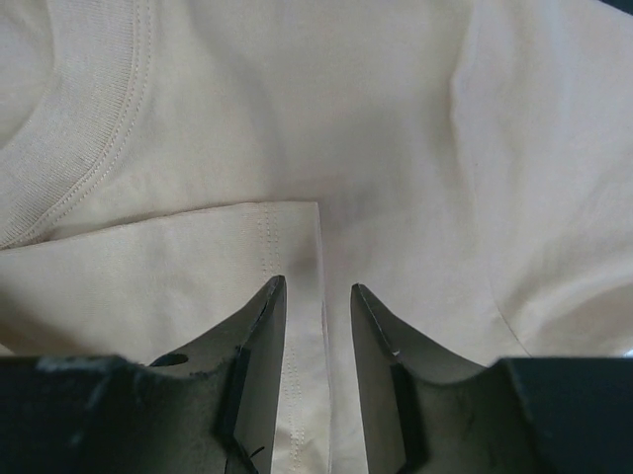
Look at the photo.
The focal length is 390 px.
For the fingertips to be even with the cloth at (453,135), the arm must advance 0.068 m.
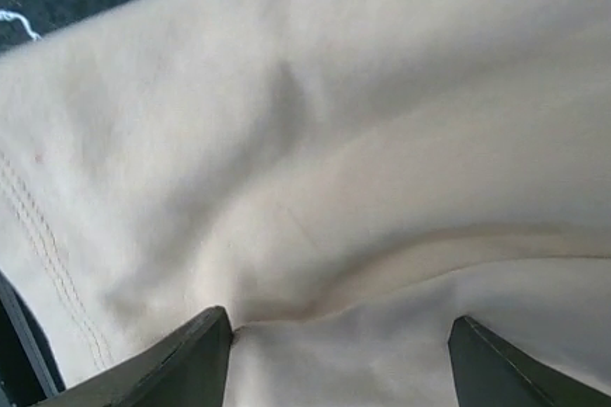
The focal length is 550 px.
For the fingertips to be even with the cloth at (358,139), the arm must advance 0.026 m.
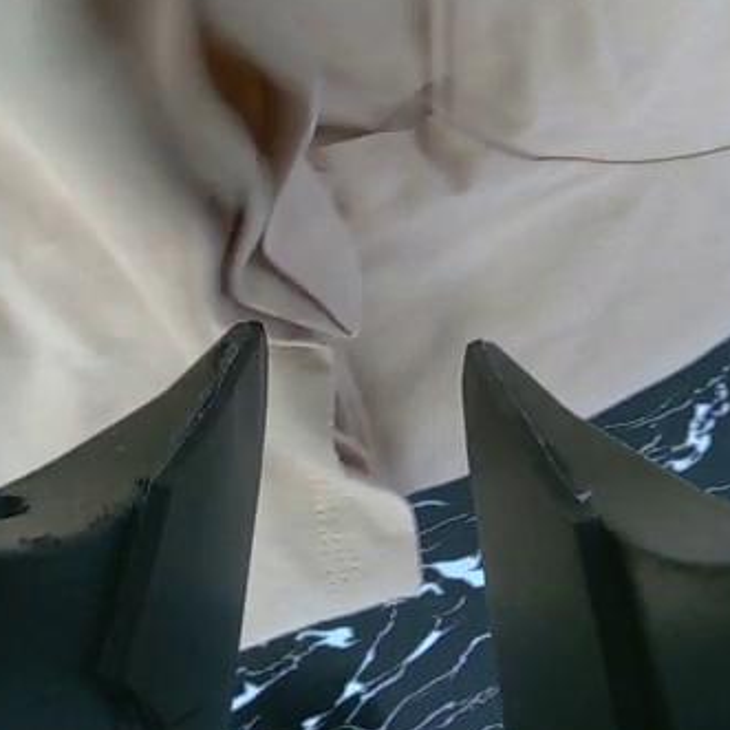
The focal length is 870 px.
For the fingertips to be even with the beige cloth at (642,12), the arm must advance 0.091 m.
